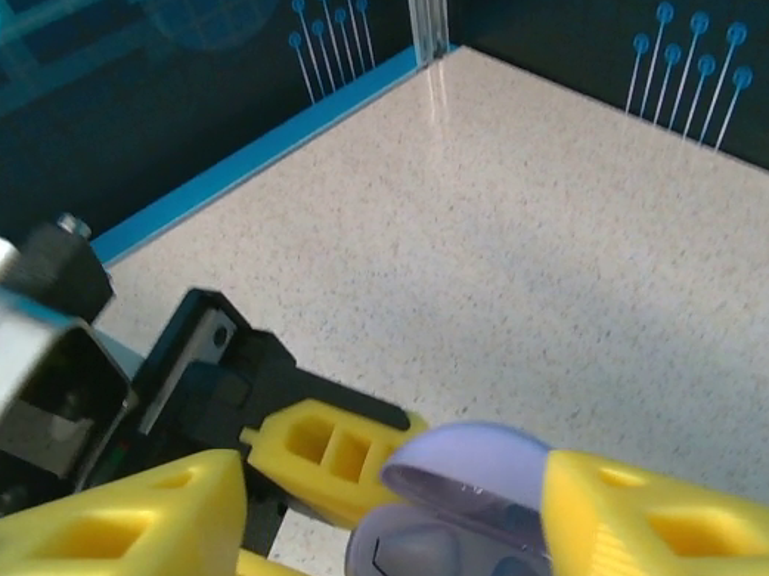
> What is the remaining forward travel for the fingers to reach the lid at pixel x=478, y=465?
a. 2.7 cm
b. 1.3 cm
b. 1.3 cm
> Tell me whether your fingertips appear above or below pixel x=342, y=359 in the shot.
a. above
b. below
b. below
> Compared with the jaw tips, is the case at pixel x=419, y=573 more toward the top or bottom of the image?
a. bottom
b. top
a. bottom
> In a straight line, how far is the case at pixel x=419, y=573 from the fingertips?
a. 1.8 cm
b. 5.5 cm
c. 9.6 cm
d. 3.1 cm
d. 3.1 cm
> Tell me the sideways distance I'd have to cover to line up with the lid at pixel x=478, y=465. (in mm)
16 mm to the right
